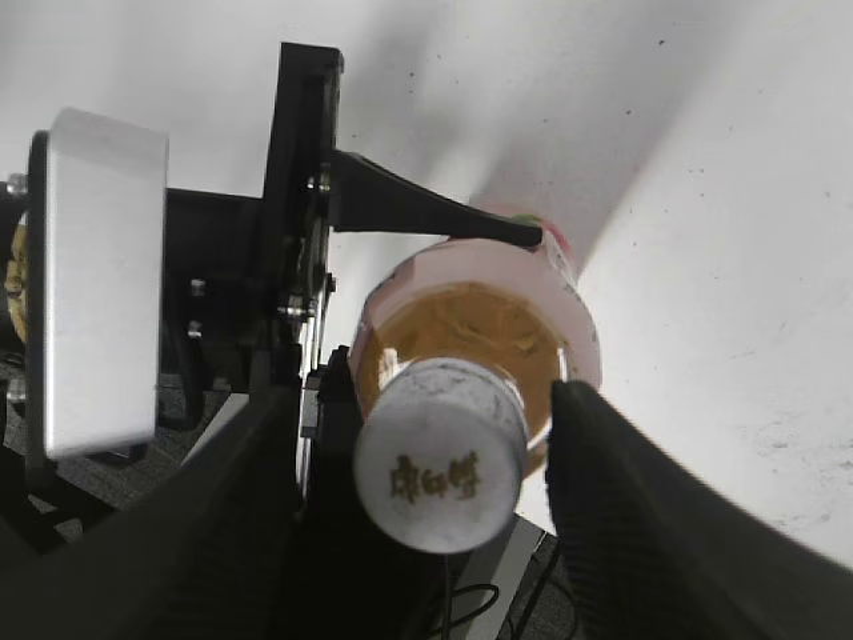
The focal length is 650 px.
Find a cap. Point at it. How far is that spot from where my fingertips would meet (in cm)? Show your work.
Where the fingertips would meet: pixel (423, 432), depth ≈ 12.1 cm
Cap: pixel (440, 460), depth ≈ 10.6 cm
Forward = object depth - fingertip depth = 10.6 - 12.1 = -1.5 cm
Right of the fingertips ≈ 0.3 cm
Down from the fingertips ≈ 0.1 cm
Distance = sqrt(forward^2 + right^2 + down^2) = sqrt((-1.5)^2 + 0.3^2 + 0.1^2) = 1.5 cm
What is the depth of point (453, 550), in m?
0.109
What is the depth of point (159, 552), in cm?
7.0
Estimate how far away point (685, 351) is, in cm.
30.8
